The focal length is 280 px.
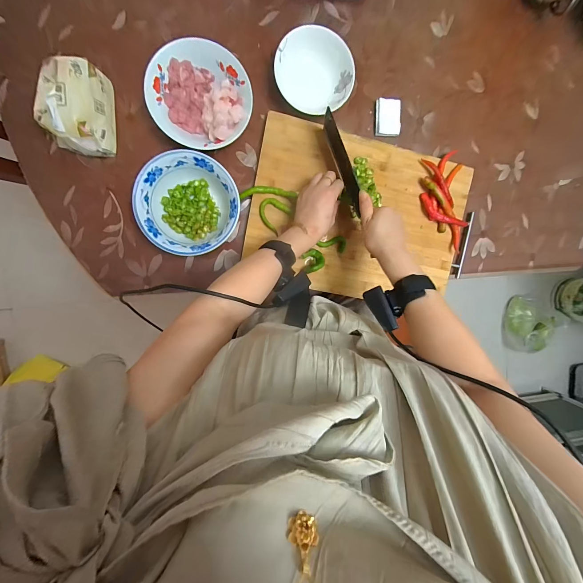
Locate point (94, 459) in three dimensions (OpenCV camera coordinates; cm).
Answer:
(-9.1, 7.8, 12.9)

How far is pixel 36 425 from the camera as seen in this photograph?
0.410 feet

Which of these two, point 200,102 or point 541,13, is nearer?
point 200,102

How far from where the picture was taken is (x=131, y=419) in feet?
0.555

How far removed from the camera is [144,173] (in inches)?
18.98

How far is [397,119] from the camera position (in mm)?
564

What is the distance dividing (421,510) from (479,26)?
84.5 cm

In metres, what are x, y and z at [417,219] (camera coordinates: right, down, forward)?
(0.271, -0.154, 0.595)

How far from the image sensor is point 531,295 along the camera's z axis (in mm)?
1374

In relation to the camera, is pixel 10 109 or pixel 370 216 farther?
pixel 10 109

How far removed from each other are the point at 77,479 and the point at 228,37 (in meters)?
0.695

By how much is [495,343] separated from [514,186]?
1201mm

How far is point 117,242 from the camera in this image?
1.804ft

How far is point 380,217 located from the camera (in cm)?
44.2

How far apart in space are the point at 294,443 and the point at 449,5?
2.728 feet

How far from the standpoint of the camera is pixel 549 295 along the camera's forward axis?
1378 mm

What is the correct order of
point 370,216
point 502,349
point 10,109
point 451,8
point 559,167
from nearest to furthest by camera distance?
1. point 370,216
2. point 10,109
3. point 451,8
4. point 559,167
5. point 502,349

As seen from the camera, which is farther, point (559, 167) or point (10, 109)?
point (559, 167)

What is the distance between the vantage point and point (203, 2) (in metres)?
0.513

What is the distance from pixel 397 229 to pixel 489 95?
438 mm

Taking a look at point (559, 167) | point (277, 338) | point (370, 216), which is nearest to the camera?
point (277, 338)

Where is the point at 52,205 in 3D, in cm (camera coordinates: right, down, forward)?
(-45.9, -16.6, 53.3)

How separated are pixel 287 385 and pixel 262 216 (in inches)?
15.87
